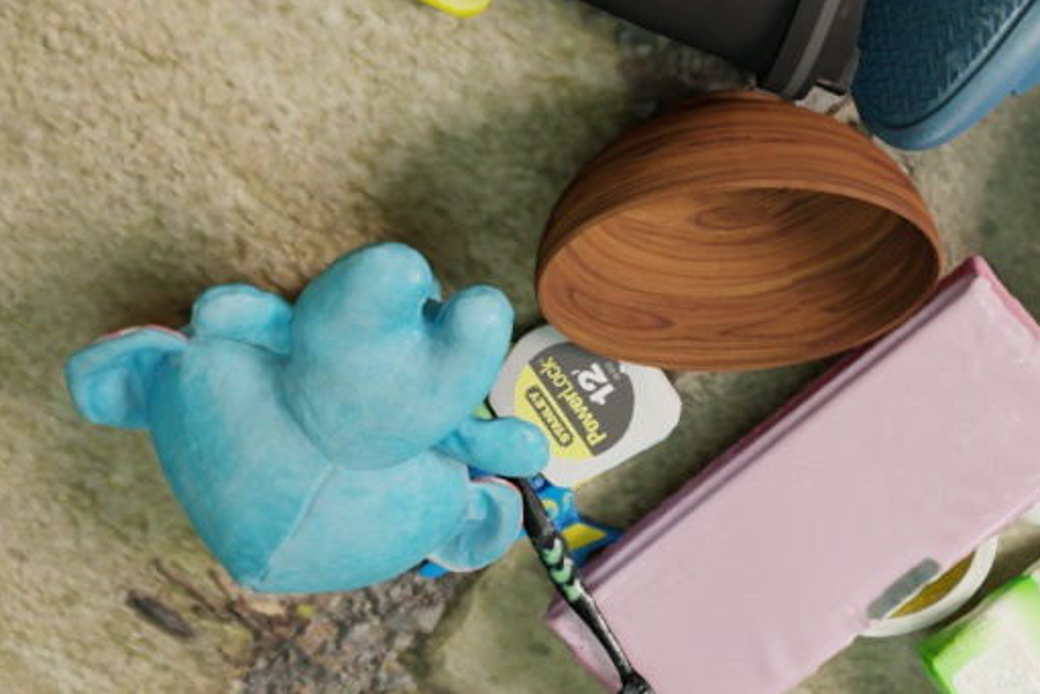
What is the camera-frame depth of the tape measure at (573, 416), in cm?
74.1
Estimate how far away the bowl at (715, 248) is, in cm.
68.8
